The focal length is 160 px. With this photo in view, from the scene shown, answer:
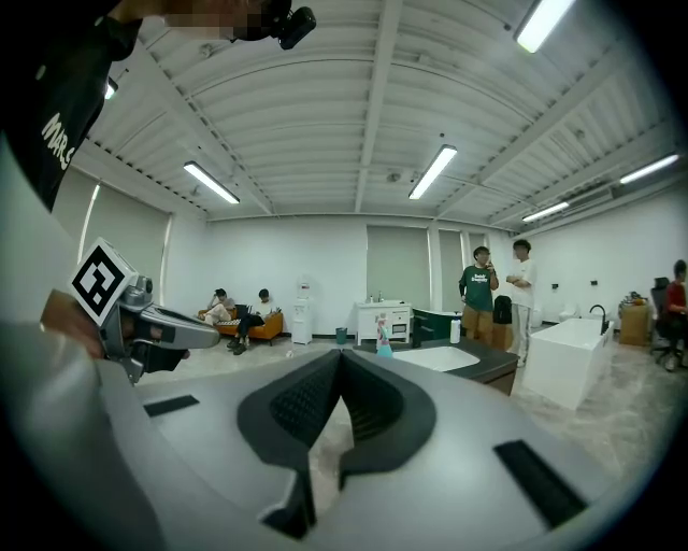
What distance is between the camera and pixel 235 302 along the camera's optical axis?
329.4 cm

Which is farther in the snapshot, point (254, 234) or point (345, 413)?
point (254, 234)

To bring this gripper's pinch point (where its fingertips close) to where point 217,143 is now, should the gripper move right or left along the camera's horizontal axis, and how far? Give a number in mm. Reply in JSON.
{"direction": "left", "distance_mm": 1588}

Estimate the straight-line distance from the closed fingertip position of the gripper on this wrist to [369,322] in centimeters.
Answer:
289.2

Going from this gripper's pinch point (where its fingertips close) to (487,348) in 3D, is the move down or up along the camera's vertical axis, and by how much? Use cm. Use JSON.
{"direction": "down", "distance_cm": 37.4}

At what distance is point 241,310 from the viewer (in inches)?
125.48

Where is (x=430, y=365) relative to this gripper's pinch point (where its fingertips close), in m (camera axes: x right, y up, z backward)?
(0.395, -0.365, -0.519)

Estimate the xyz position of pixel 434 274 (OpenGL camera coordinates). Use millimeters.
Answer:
(2024, -47, -3367)

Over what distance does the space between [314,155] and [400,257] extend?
103.52 inches

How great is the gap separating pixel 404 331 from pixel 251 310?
320.7 cm

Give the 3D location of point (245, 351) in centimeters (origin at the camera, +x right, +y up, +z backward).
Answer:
(-163.2, -129.6, -228.8)

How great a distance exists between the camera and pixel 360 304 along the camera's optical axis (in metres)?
3.007

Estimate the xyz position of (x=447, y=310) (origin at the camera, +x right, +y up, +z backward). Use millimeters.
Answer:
(2416, -881, -3382)

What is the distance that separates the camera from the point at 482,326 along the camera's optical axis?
1767 millimetres

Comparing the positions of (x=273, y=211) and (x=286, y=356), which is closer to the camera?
(x=286, y=356)

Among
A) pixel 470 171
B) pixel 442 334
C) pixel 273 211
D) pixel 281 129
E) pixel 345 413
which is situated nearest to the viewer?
pixel 345 413

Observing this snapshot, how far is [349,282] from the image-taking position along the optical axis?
11.010 feet

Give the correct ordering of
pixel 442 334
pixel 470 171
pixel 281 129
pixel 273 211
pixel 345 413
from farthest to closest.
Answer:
pixel 273 211 > pixel 442 334 > pixel 470 171 > pixel 281 129 > pixel 345 413

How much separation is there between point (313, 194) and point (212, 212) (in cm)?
278.0

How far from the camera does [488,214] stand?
10.140 ft

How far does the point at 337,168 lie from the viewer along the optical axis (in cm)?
217.8

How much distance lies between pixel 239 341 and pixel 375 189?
11.664ft

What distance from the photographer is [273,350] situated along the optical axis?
97.32 inches

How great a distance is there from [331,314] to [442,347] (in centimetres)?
263.7

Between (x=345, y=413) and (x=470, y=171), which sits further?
(x=470, y=171)

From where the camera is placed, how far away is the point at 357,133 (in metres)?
1.562

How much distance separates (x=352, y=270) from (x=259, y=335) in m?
2.179
